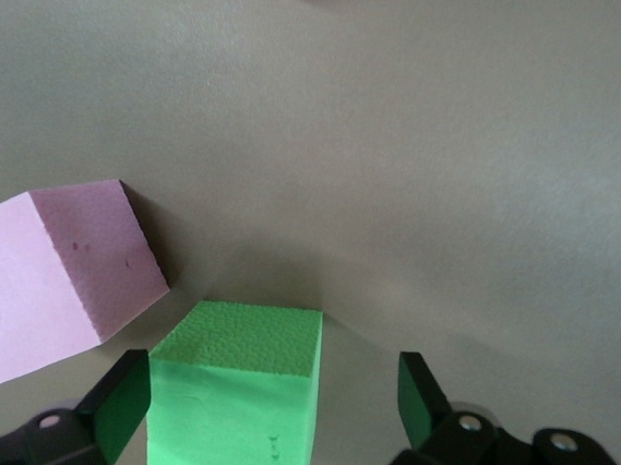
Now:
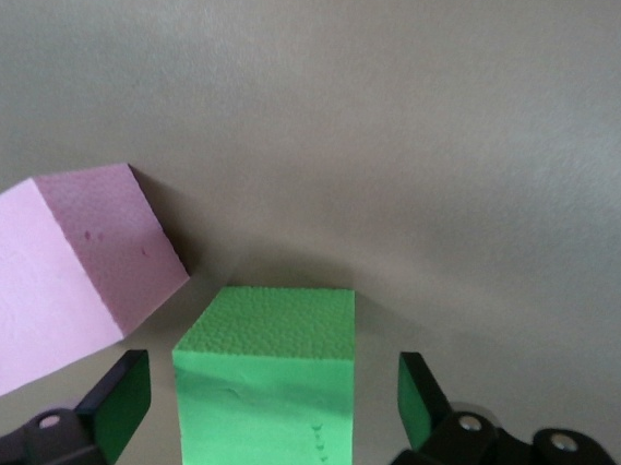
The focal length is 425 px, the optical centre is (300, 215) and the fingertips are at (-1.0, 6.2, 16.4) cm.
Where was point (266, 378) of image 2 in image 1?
[229, 389]
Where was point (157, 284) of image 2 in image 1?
[137, 295]
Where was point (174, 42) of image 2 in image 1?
[170, 71]
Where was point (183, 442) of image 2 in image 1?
[149, 445]
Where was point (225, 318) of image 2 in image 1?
[198, 330]
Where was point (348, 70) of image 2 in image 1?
[328, 108]
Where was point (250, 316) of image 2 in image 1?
[222, 330]
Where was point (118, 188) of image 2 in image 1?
[108, 202]
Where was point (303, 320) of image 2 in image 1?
[270, 337]
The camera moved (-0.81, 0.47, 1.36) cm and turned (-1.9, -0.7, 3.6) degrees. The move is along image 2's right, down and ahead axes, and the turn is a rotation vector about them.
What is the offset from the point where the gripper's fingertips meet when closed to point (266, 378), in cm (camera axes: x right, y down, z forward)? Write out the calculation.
In image 1: (229, 389)
Lens distortion: small
Corrected for the turn = (229, 389) rotated by (1.9, 0.7, -3.6) degrees = (246, 376)
Disparity in x = 246 - 266 = -20 px
Pixels from centre = 246 - 300 = -54 px
Depth = (focal length × move right - pixels from centre × move ahead) / disparity = (425 × (-0.81) - (-54) × 1.36) / (-20) = (-344.25 - (-73.44)) / (-20) = -270.81 / (-20) = 13.5 cm
Right of the camera = (x - centre x) × depth / focal length = (266 - 300) × 13.5 / 425 = -1.1 cm
Down from the camera = (y - centre y) × depth / focal length = (378 - 215) × 13.5 / 425 = 5.2 cm
Offset = (right, down, depth) - fingertips = (-1.1, 5.2, 13.5) - (-1.0, 6.2, 16.4) = (-0.1, -1.0, -2.9) cm
If I closed now, would that point be between the fingertips? maybe
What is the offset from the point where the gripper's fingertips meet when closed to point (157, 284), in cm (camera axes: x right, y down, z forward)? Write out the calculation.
In image 1: (137, 295)
Lens distortion: small
Corrected for the turn = (137, 295) rotated by (1.9, 0.7, -3.6) degrees = (149, 290)
Disparity in x = 149 - 157 = -8 px, too small to triangulate
Estimated depth ≈ 16.9 cm
Right of the camera = (x - centre x) × depth / focal length = (157 - 300) × 16.9 / 425 = -5.7 cm
Down from the camera = (y - centre y) × depth / focal length = (284 - 215) × 16.9 / 425 = 2.7 cm
Offset = (right, down, depth) - fingertips = (-5.7, 2.7, 16.9) - (-1.0, 6.2, 16.4) = (-4.7, -3.5, 0.5) cm
If I closed now, would that point be between the fingertips? no
